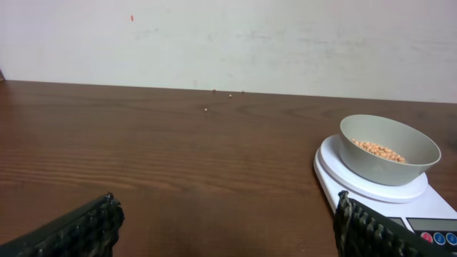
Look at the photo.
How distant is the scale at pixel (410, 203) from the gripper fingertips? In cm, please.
30.7 cm
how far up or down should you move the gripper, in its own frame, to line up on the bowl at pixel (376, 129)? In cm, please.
Down by 8.5 cm
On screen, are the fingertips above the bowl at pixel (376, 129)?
No
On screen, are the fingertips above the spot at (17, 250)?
Yes
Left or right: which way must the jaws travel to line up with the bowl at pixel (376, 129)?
Right
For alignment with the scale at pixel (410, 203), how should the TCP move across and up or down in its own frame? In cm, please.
Right by 22.9 cm, down by 14.1 cm
